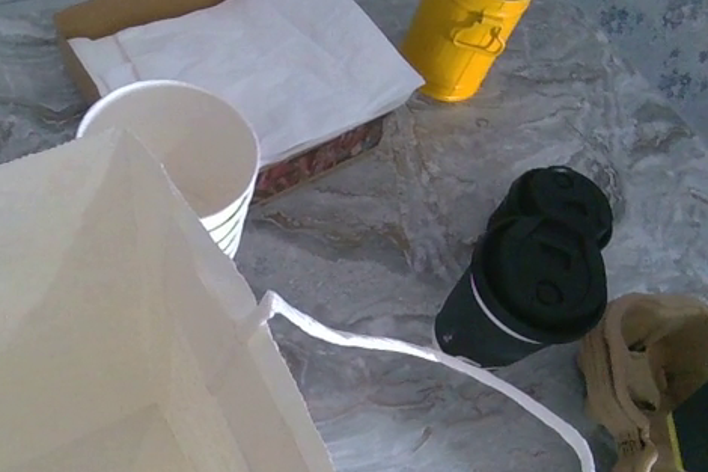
1. Across the image, toward the bag at <26, 338>, which way does the black lid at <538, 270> need to go? Left or right?
left
2. i need to know: does the black lid go farther from the camera or closer to the camera when it's moved to the bag at <26, 338>?
closer
3. Is the black lid thinner than 200 mm in width?
yep
